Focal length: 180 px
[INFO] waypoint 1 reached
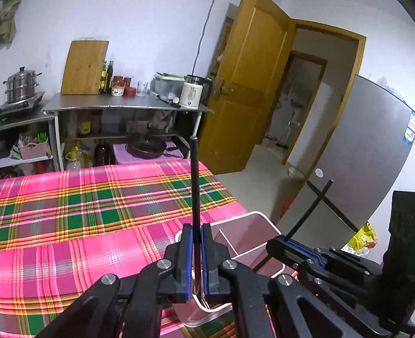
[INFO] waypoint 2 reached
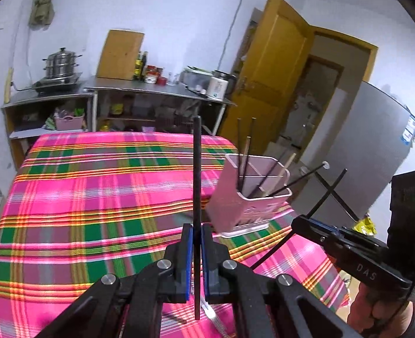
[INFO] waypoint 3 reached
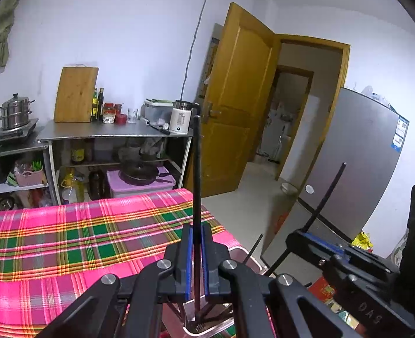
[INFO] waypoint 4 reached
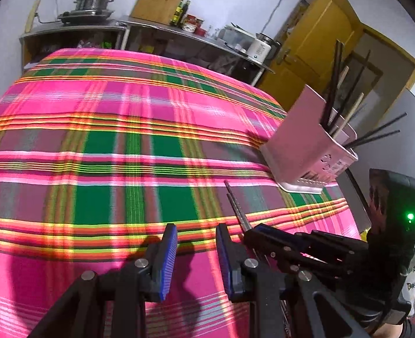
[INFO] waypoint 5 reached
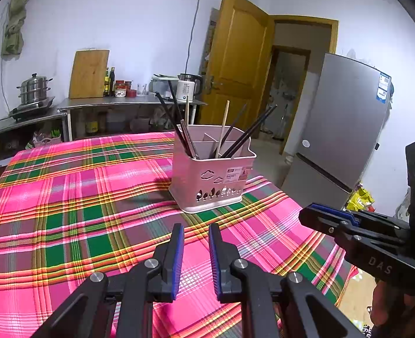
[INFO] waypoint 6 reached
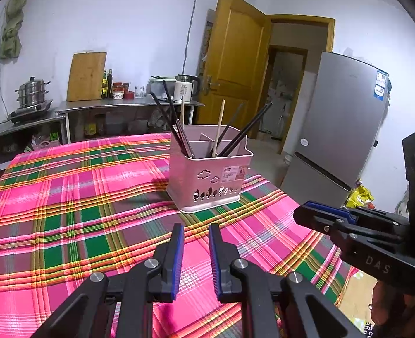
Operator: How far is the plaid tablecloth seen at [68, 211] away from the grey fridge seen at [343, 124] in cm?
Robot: About 127.8 cm
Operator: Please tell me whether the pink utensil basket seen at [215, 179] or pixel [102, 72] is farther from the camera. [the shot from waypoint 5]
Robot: Pixel [102, 72]
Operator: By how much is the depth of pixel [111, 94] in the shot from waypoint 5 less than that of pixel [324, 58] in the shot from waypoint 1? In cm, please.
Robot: 67.3 cm
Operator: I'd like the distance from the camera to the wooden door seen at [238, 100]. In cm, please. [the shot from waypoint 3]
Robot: About 159.2 cm
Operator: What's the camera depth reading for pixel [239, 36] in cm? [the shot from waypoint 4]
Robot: About 114.5 cm
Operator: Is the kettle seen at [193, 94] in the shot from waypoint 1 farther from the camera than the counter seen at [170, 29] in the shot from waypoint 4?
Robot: Yes
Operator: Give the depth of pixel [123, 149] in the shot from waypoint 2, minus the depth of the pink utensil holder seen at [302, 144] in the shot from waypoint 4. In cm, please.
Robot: 26.5 cm
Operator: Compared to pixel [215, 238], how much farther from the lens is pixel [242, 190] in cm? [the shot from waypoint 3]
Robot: About 187.7 cm
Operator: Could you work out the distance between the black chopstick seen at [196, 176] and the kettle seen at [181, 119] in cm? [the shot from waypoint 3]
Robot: About 120.4 cm
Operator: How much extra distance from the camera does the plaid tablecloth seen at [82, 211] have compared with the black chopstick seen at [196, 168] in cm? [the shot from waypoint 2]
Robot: About 17.2 cm
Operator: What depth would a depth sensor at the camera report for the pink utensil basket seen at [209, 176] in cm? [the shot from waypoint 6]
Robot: About 31.7 cm
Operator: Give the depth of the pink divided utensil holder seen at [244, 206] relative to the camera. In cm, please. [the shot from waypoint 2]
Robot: About 30.9 cm
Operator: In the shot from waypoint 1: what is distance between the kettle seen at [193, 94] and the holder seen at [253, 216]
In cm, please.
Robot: About 110.3 cm
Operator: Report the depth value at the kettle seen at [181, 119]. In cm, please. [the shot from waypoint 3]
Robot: About 124.2 cm
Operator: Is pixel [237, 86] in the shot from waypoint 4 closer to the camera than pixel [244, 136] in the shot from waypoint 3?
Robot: Yes
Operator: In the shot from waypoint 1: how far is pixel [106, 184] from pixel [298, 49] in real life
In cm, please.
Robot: About 345.6 cm
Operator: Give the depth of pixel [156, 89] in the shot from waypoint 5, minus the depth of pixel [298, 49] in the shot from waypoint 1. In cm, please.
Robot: -86.4 cm
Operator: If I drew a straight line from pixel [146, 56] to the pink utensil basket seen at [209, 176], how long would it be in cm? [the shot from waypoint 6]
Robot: About 164.1 cm
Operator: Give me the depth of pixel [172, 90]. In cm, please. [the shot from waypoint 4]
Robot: About 30.6 cm
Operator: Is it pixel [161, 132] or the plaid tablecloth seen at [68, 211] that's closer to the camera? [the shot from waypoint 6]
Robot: The plaid tablecloth seen at [68, 211]
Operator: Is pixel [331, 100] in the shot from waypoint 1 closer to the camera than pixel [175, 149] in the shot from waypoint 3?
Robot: No
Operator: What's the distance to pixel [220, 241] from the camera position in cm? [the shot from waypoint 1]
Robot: About 23.8 cm
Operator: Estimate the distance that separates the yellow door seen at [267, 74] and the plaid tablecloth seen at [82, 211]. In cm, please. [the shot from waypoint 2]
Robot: About 180.6 cm
